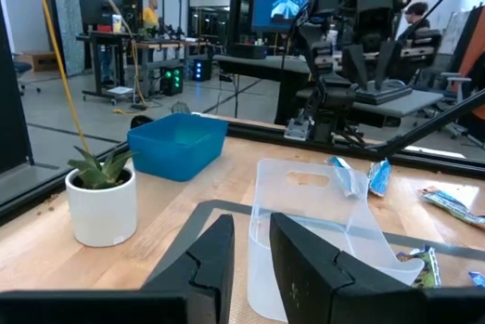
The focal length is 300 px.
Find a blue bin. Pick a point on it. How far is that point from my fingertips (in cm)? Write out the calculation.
Where the fingertips would meet: pixel (250, 222), depth: about 11.0 cm
Blue bin: pixel (160, 161), depth: about 51.6 cm
Forward = object depth - fingertip depth = 51.6 - 11.0 = 40.6 cm
Right of the fingertips: about -11.6 cm
Down from the fingertips: about -3.5 cm
Distance = sqrt(forward^2 + right^2 + down^2) = sqrt(40.6^2 + (-11.6)^2 + (-3.5)^2) = 42.4 cm
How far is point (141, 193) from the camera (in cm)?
47.1
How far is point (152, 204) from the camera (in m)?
0.441
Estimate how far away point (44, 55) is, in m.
4.387
